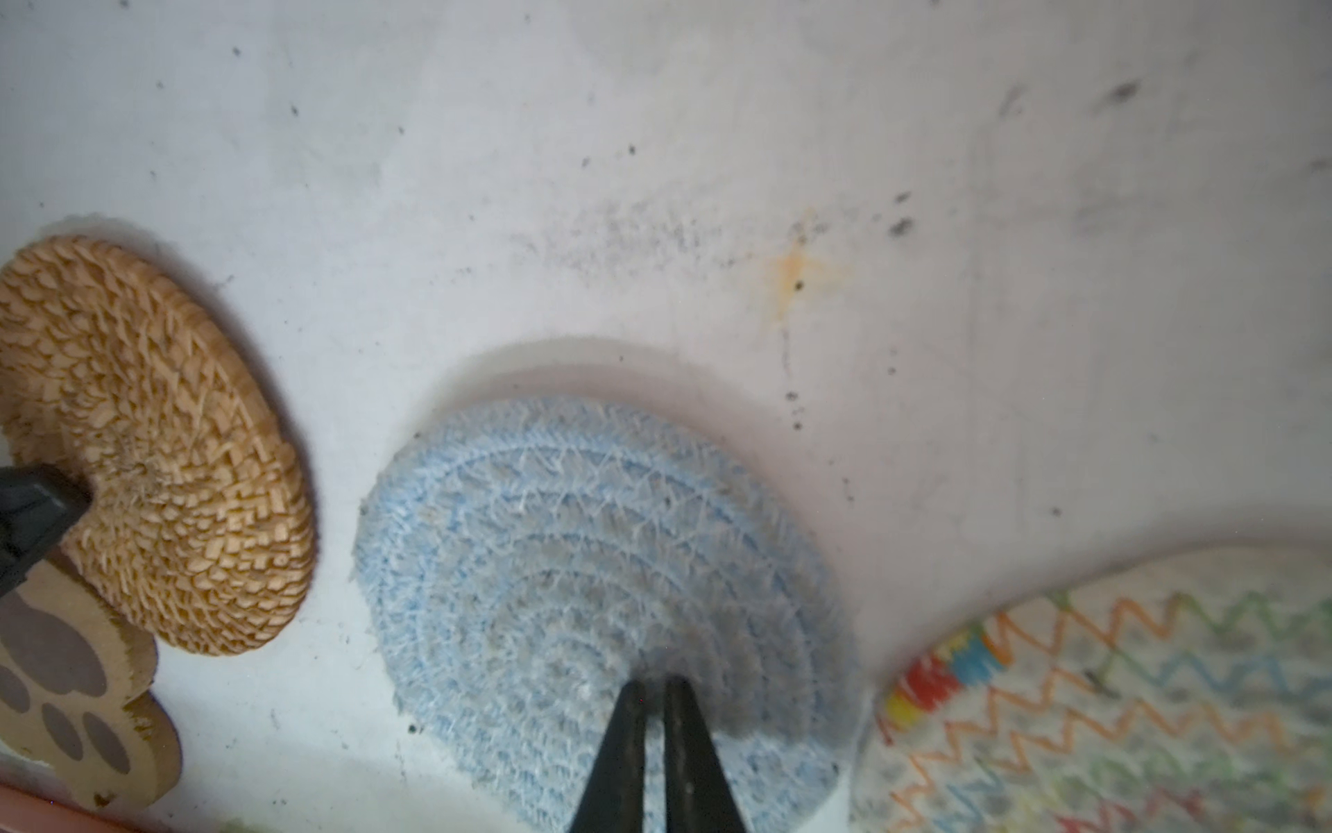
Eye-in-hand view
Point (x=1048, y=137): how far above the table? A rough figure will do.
0.00 m

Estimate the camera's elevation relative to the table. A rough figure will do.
0.08 m

